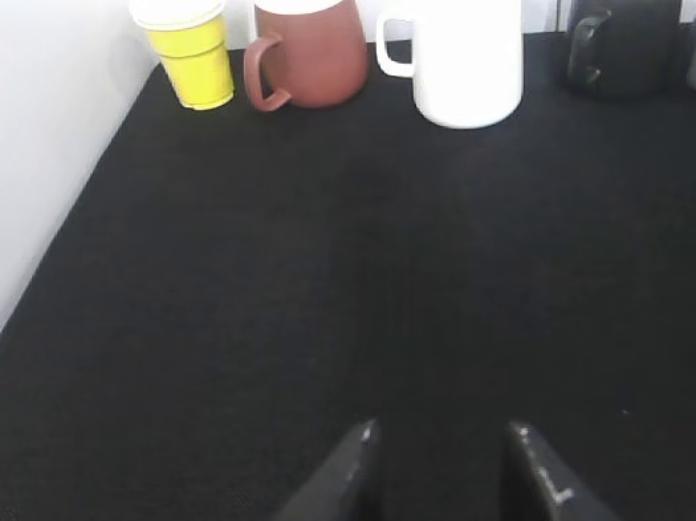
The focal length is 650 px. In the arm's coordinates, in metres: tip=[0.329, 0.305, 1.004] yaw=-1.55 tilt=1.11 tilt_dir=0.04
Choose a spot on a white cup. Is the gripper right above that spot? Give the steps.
White cup: at (464, 58)
Going straight down, the gripper lands: below the image
Error right in the image ≈ 0.019 m
Error up in the image ≈ 0.402 m
Image right, in the arm's axes = (cos(yaw), sin(yaw)) = (cos(-1.55), sin(-1.55)) = (0.021, -1.000)
Image up, in the arm's axes = (-sin(yaw), cos(yaw)) = (1.000, 0.021)
Move = error right · image right + error up · image up = 0.019 · (0.021, -1.000) + 0.402 · (1.000, 0.021) = (0.402, -0.011) m
Goal = tip + move = (0.329, 0.305) + (0.402, -0.011) = (0.731, 0.294) m
Distance to move = √(0.402² + (-0.011)²) = 0.402 m
Lined up (within 0.02 m)? 0.402 ≥ 0.02, so no
